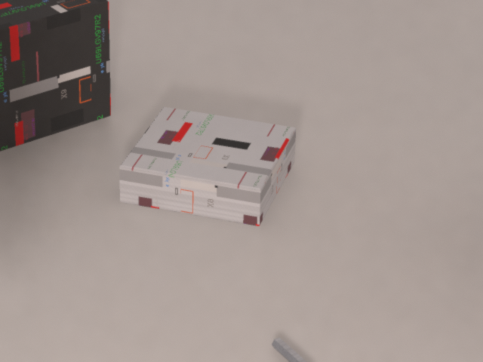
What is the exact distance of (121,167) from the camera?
0.90 meters

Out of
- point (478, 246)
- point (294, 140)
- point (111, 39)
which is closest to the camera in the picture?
point (478, 246)

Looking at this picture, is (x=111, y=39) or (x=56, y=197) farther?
(x=111, y=39)

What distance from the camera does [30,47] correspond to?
94.6 cm

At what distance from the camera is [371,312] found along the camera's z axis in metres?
0.83

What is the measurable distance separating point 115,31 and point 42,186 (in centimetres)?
21.9

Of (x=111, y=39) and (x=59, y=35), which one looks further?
(x=111, y=39)

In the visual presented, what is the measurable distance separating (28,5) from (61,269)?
187 millimetres

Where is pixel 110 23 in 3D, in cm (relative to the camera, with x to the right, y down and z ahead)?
(-9.2, -11.1, 113.0)

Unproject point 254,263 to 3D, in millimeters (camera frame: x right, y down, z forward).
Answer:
(7, 45, 865)

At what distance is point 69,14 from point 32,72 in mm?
40

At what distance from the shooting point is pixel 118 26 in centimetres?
112.6

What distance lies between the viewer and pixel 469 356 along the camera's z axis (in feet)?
2.61

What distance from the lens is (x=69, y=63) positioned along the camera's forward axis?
97.0 centimetres

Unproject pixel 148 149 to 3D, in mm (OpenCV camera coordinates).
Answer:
(-54, -18, 921)

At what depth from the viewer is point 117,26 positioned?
112.6 cm

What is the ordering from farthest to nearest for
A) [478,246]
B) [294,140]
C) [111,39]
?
[111,39], [294,140], [478,246]

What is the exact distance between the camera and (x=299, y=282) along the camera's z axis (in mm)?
850

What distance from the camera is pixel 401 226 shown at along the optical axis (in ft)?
2.96

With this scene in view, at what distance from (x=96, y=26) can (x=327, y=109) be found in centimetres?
15.9

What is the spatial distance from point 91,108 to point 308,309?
0.782 ft
